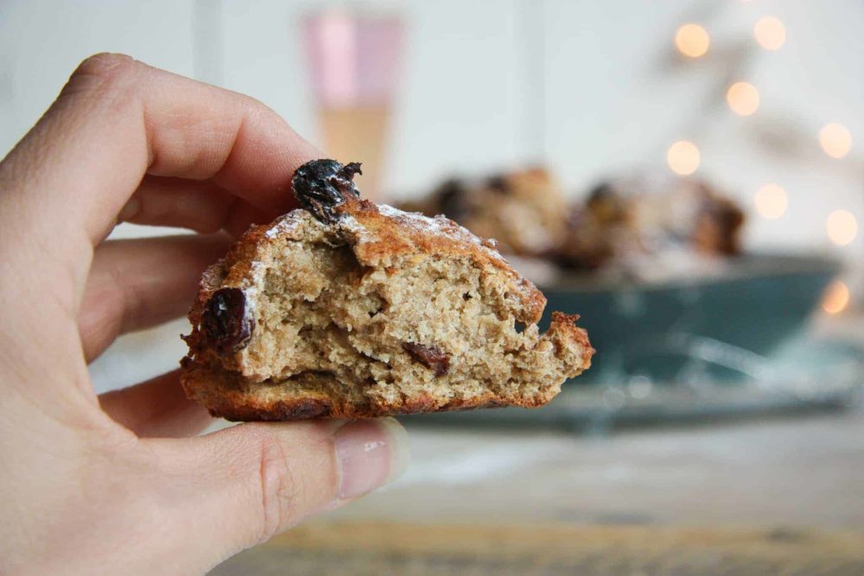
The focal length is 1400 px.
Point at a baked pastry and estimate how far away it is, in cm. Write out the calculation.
Pixel: (368, 315)
Endpoints: (192, 308), (586, 336)
Apparent size = sqrt((586 - 192)**2 + (336 - 308)**2) = 395 px
Real size ~ 7.9 cm
Depth = focal length * real size / apparent size = 1400 * 7.9 / 395 = 28.0 cm
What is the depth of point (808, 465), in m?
0.476
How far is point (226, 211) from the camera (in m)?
0.334
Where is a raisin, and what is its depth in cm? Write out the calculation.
Pixel: (325, 186)
Endpoints: (297, 200), (359, 167)
Apparent size = sqrt((359 - 297)**2 + (200 - 167)**2) = 70 px
Real size ~ 1.4 cm
Depth = focal length * real size / apparent size = 1400 * 1.4 / 70 = 28.0 cm
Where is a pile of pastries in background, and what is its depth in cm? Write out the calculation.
Pixel: (596, 224)
Endpoints: (399, 206), (739, 237)
Apparent size = sqrt((739 - 399)**2 + (237 - 206)**2) = 341 px
Real size ~ 14.5 cm
Depth = focal length * real size / apparent size = 1400 * 14.5 / 341 = 59.5 cm
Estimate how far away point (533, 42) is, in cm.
84.9
